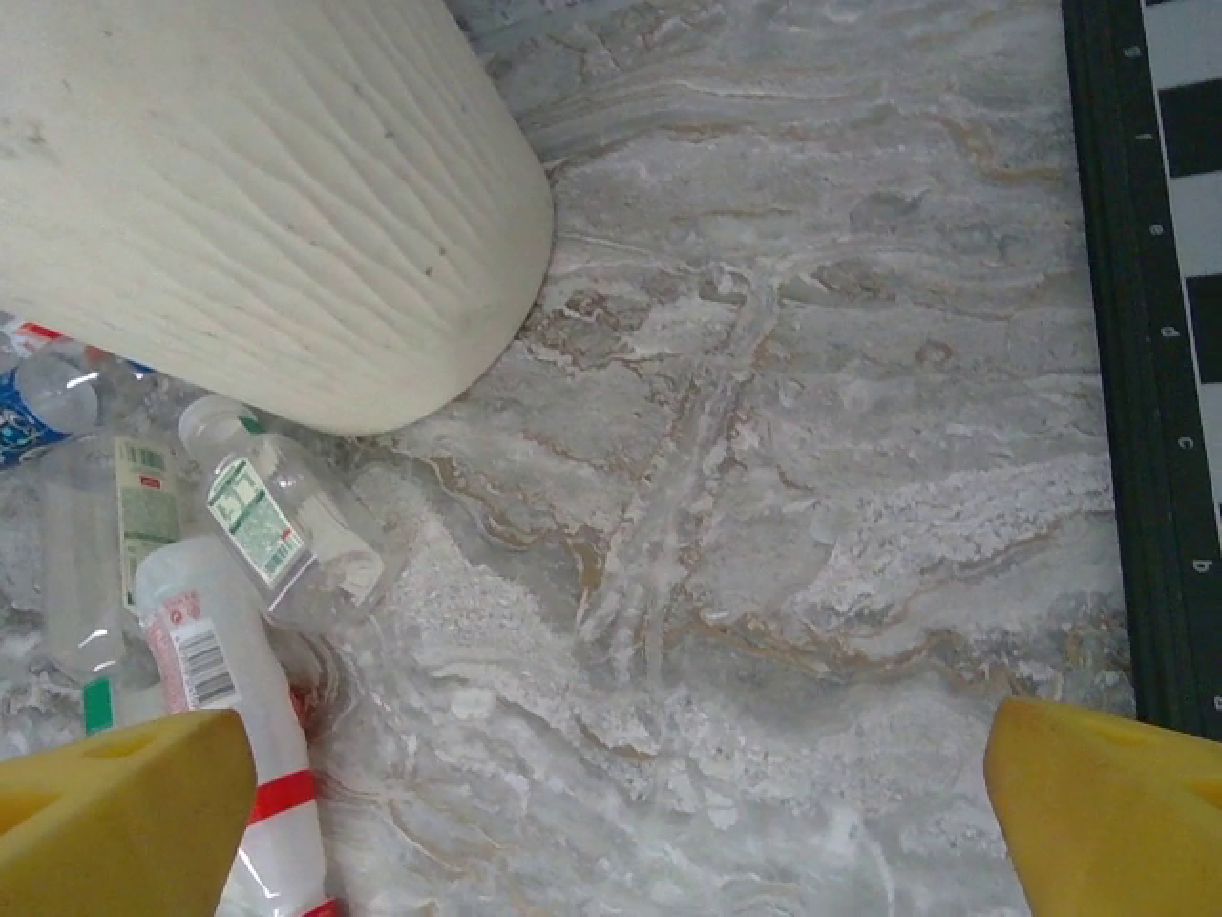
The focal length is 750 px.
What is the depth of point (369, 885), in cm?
34.1
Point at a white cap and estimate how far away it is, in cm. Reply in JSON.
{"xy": [214, 430], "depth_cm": 41.6}
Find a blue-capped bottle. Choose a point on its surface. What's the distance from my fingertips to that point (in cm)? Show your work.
Where the fingertips would meet: pixel (622, 741), depth ~ 9.3 cm
Blue-capped bottle: pixel (69, 390), depth ~ 51.1 cm
Ahead = object depth - fingertip depth = 51.1 - 9.3 = 41.8 cm
Right of the fingertips ~ -37.8 cm
Down from the fingertips ~ -8.3 cm
Total distance = sqrt(ahead**2 + right**2 + down**2) = sqrt(41.8**2 + (-37.8)**2 + (-8.3)**2) = 57.0 cm
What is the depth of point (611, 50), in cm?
45.2
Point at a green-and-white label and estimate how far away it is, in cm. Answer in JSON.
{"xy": [243, 507], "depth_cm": 36.7}
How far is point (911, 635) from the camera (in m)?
0.286
